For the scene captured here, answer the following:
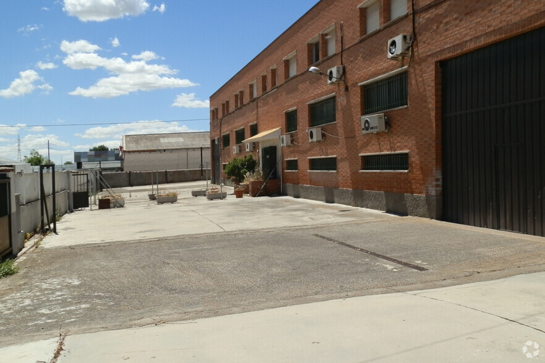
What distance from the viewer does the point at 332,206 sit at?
707 inches

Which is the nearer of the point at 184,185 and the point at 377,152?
the point at 377,152

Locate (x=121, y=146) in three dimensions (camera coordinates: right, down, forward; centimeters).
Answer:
(-2322, -537, 7219)

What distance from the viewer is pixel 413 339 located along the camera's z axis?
14.3 ft

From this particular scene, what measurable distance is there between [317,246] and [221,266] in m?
2.34

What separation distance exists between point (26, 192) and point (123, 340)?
31.2 feet

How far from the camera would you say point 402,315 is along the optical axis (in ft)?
16.7

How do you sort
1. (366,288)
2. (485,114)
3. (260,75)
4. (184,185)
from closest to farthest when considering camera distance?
1. (366,288)
2. (485,114)
3. (260,75)
4. (184,185)

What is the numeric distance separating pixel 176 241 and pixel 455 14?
8.87 metres

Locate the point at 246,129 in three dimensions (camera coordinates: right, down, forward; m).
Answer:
(-1.77, -3.61, 32.50)

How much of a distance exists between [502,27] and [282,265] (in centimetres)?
717

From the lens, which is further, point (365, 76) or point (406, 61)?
point (365, 76)

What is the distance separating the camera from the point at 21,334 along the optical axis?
513cm

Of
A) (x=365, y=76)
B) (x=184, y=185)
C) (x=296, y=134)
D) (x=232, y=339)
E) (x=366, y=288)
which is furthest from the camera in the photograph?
(x=184, y=185)

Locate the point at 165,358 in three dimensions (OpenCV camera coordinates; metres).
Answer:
(-0.95, 1.59, 4.21)

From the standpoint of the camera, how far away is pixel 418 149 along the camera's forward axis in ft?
44.0

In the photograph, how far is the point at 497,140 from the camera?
34.8 feet

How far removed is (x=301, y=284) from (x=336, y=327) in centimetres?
193

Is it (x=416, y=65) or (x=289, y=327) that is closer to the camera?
(x=289, y=327)

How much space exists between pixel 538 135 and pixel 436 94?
349 centimetres

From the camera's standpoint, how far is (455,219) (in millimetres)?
12117

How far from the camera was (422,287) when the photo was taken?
6316 millimetres

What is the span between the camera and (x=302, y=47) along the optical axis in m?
22.2
